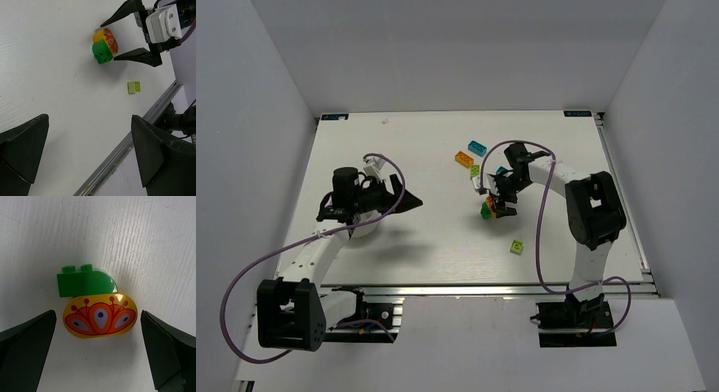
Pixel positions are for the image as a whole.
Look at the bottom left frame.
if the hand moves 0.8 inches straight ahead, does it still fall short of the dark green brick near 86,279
no
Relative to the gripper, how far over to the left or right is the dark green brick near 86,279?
0.3 inches to the left
